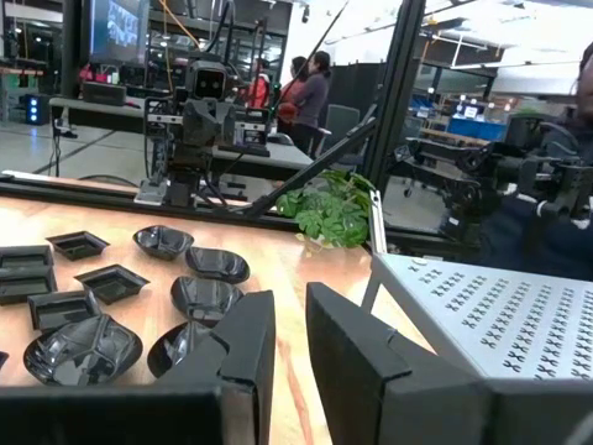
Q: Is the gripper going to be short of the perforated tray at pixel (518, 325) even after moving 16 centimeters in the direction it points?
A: no
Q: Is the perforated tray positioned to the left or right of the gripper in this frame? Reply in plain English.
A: Horizontally, the perforated tray is offset from the gripper to the right.
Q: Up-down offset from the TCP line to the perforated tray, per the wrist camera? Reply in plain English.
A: The gripper's vertical error to the perforated tray, expressed in its own frame, is 6 centimeters down.
